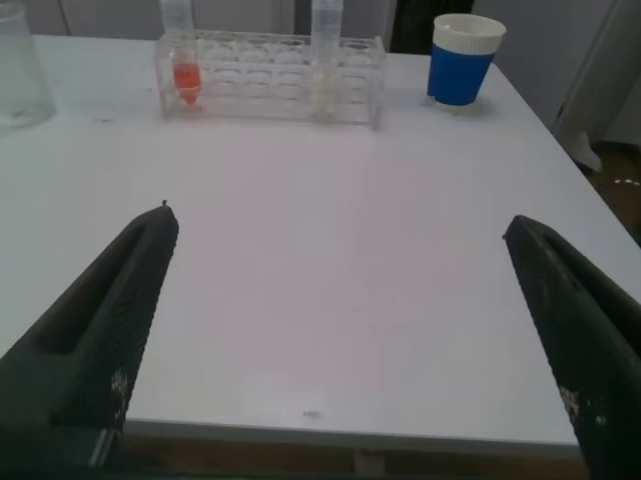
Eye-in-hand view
Which is nearer to the camera, would you say: the spot at pixel (44, 102) or the spot at pixel (136, 62)? Use a full sentence.
=> In the depth comparison of the spot at pixel (44, 102) and the spot at pixel (136, 62), the closer one is the spot at pixel (44, 102).
Estimate the camera's range to the spot at pixel (54, 132). Use a full sentence.
=> The estimated depth of the spot at pixel (54, 132) from the camera is 43.8 centimeters.
Distance between the spot at pixel (584, 71) and the spot at pixel (136, 62) please
Use a full sentence.
=> In the real scene, the spot at pixel (584, 71) and the spot at pixel (136, 62) are separated by 146.7 centimeters, point to point.
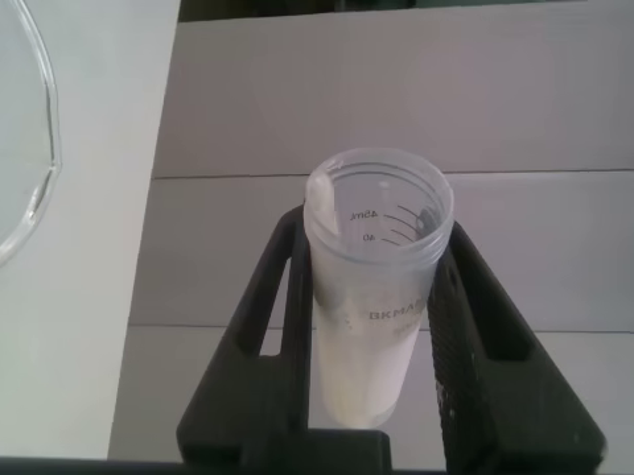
Which is nearer to the camera, would you say: the spot at pixel (93, 358) or the spot at pixel (149, 351)? Use a full sentence.
=> In the depth comparison of the spot at pixel (93, 358) and the spot at pixel (149, 351), the closer one is the spot at pixel (93, 358).
Estimate the camera's range to the spot at pixel (198, 27). Use a full sentence.
=> The estimated depth of the spot at pixel (198, 27) from the camera is 110.7 centimeters.
Distance between the spot at pixel (198, 27) and the spot at pixel (93, 358) please
Use a full sentence.
=> In the real scene, the spot at pixel (198, 27) and the spot at pixel (93, 358) are separated by 104.9 centimeters, point to point.
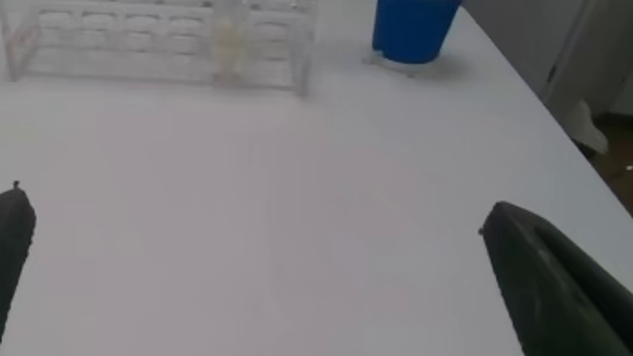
Estimate the camera's range to the spot at pixel (500, 183). Use a full sentence.
=> The estimated depth of the spot at pixel (500, 183) from the camera is 42.5 centimeters.
Distance between the spot at pixel (391, 254) and the spot at pixel (500, 183) please
Use a full sentence.
=> In the real scene, the spot at pixel (391, 254) and the spot at pixel (500, 183) are separated by 11.9 centimeters, point to point.
